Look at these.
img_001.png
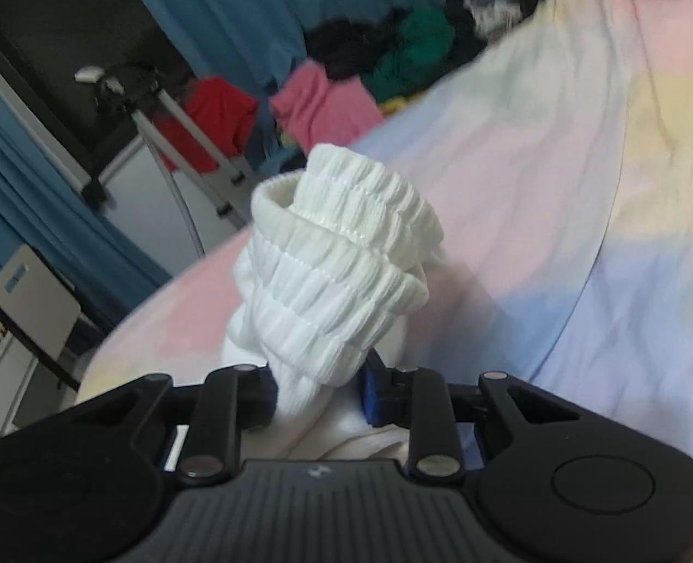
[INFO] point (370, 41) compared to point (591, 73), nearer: point (591, 73)
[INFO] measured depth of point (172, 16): 1112 mm
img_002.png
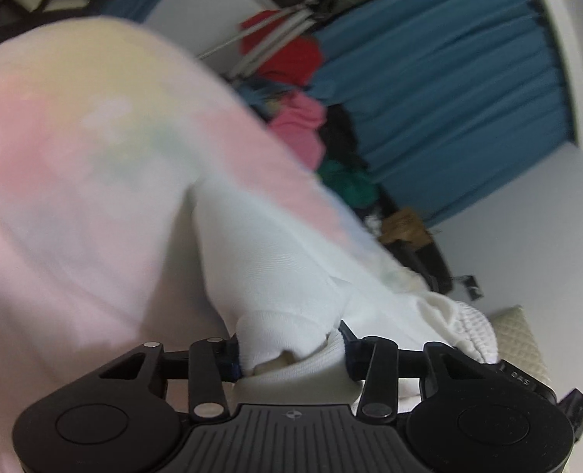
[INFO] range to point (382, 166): 1706 mm
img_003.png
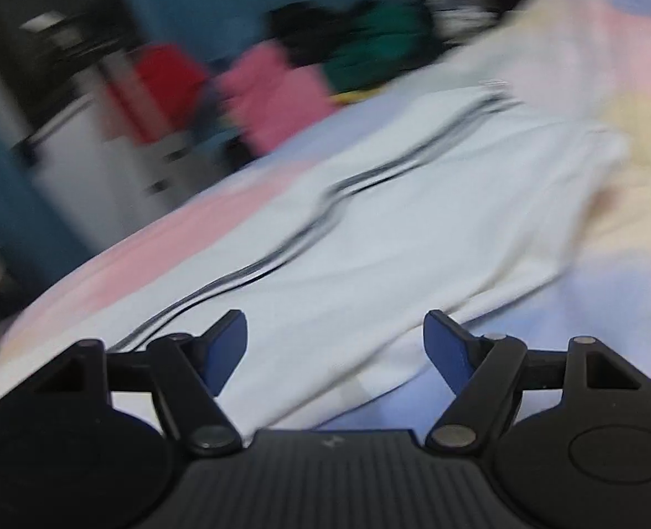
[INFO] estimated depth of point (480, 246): 305 mm
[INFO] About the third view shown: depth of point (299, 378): 270 mm
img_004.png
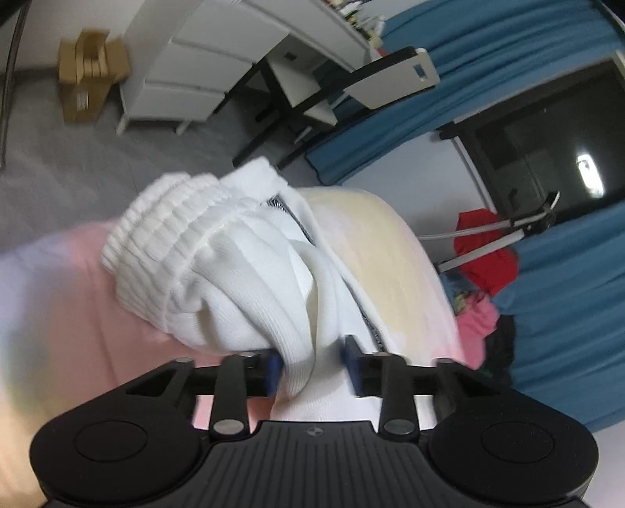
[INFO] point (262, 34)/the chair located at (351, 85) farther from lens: the chair located at (351, 85)
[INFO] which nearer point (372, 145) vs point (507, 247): point (507, 247)
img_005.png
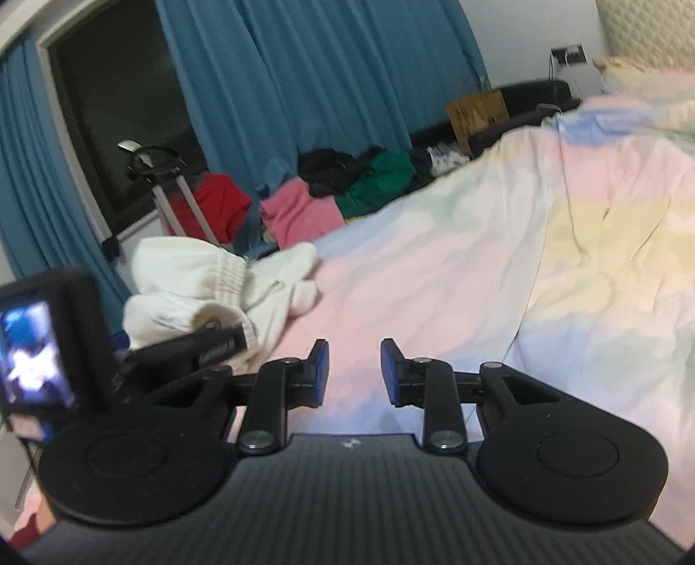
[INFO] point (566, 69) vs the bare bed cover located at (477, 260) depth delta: 626 mm
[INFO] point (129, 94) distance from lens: 1246 mm
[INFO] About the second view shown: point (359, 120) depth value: 1522 mm
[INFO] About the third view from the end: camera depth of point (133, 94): 1044 mm
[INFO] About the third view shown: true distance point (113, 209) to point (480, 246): 1711 mm
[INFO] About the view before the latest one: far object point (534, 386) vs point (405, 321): point (534, 386)
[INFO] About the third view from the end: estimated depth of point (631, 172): 289 mm
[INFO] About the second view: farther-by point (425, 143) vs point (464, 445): 1531 mm
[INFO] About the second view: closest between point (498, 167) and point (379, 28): point (379, 28)
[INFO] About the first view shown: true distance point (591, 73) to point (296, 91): 1022 mm
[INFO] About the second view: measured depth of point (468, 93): 1305 mm
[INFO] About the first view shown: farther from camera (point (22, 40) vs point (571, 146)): point (22, 40)
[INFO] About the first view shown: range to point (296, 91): 1203 mm
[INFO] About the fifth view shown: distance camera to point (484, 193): 508 mm
